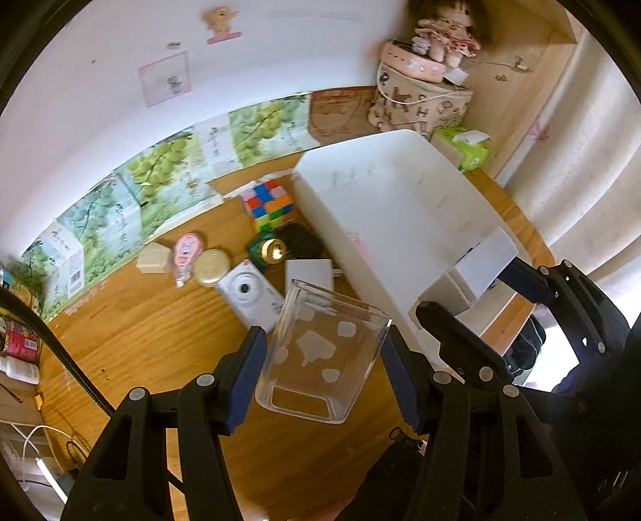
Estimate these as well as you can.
Measured from the camera, the spot at pixel (x=198, y=362) sits behind the spot at pixel (x=306, y=302) by 144 mm.
Looking at the spot at pixel (x=498, y=440) and the spot at pixel (x=207, y=376), the one further back is the spot at pixel (x=207, y=376).
The scene depth at the spot at pixel (x=354, y=465) is 227 mm.
The distance of the spot at pixel (x=299, y=383) from the spot at pixel (x=382, y=446) is about 226 mm.
The depth of the spot at pixel (x=299, y=383) is 112 mm.
The spot at pixel (x=382, y=446) lies at roughly 240 mm from the camera.
The distance separating the spot at pixel (x=306, y=302) and the spot at pixel (x=498, y=440) is roughly 105 mm.
